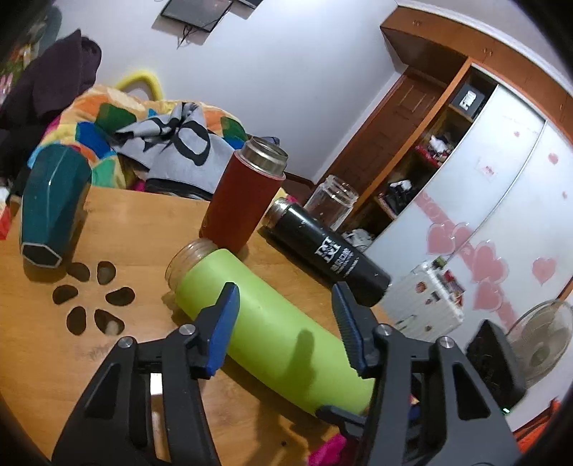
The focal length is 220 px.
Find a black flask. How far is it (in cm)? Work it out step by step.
Position in the image: (330, 251)
Opposite edges: (313, 270), (339, 235)
Span in the image = √((339 - 313)² + (270 - 235)²) = 44 px
True span ≈ 6.3 cm
Distance from the camera = focal length · true span / span in the image = 220 · 6.3 / 44 = 31.5 cm
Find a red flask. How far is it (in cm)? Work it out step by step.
Position in the image: (244, 201)
Opposite edges: (220, 179), (269, 204)
Span in the image = √((269 - 220)² + (204 - 179)²) = 55 px
True span ≈ 5.9 cm
Distance from the camera = focal length · true span / span in the image = 220 · 5.9 / 55 = 23.6 cm
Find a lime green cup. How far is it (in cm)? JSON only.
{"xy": [272, 333], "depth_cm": 13.2}
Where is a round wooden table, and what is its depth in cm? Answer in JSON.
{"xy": [143, 222], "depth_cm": 21.3}
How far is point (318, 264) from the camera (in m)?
0.31
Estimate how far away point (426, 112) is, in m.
1.73
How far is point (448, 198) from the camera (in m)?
1.14
